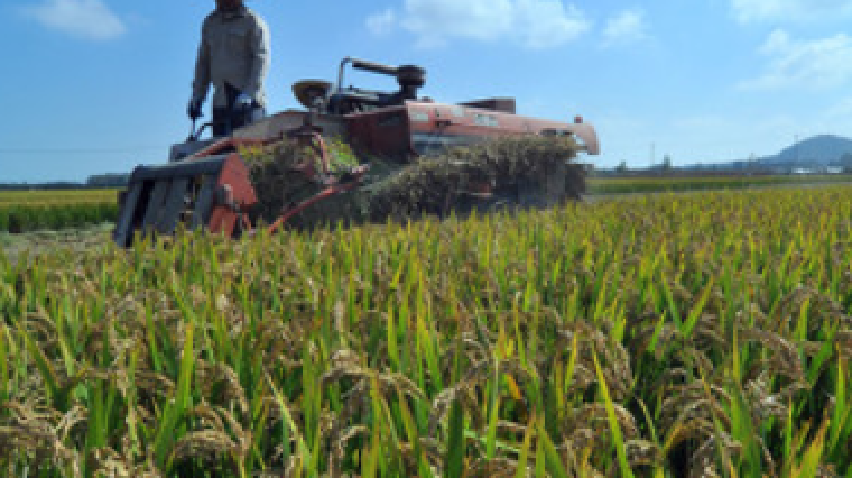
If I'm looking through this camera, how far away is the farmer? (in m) 4.33
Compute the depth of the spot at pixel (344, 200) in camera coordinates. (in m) 3.95
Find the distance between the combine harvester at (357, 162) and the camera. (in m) 4.36
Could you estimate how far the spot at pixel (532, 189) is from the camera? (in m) 4.86
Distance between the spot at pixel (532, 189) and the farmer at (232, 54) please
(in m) 1.84
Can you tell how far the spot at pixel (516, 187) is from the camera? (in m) 4.79
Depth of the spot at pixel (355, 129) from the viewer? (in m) 4.73
